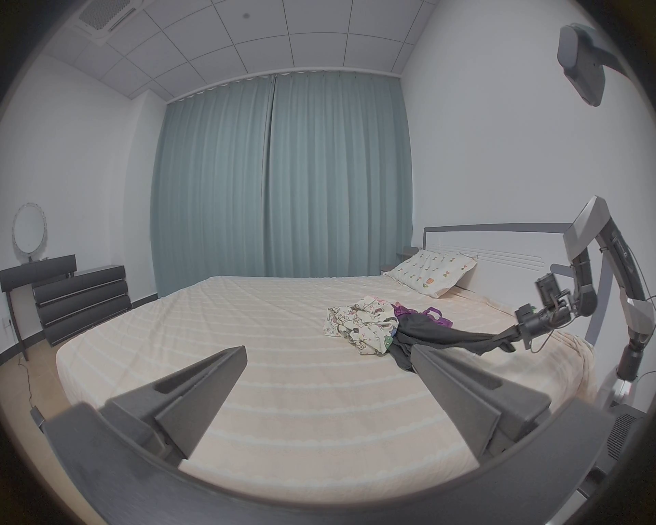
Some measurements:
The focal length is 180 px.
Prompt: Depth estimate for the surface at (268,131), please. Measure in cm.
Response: 165.6 cm

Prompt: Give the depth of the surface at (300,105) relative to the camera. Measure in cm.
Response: 162.1 cm

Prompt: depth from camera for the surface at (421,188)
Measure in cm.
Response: 159.8 cm

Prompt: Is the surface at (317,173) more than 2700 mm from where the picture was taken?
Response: no

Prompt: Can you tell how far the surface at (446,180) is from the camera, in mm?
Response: 1192 mm

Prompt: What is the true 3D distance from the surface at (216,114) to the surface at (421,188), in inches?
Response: 101.9 in

